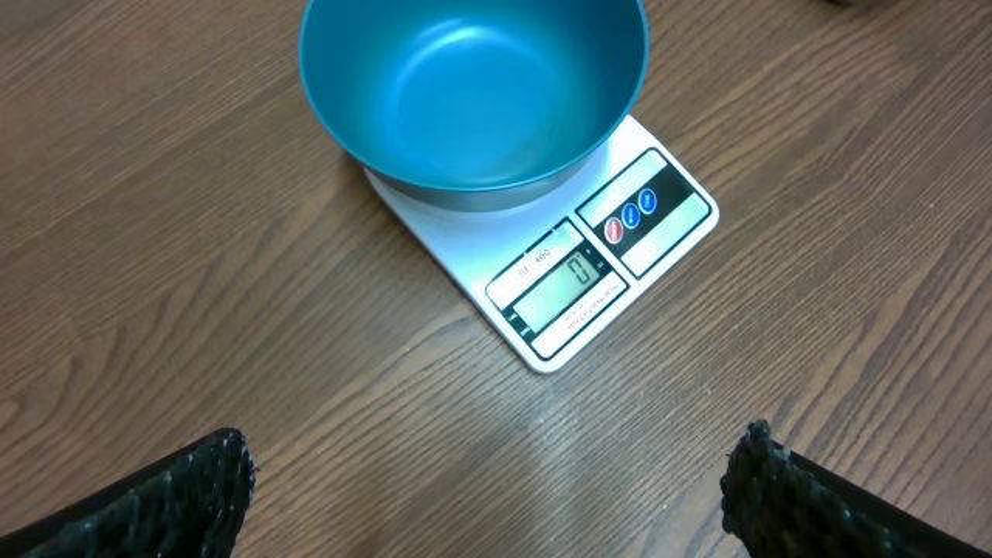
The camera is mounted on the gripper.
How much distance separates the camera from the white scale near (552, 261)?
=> Approx. 291 millimetres.
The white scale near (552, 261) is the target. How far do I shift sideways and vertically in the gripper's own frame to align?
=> 31 millimetres right / 46 millimetres down.
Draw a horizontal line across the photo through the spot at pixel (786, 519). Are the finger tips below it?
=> No.
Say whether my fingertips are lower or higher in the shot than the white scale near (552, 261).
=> Lower.
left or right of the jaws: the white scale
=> Right.
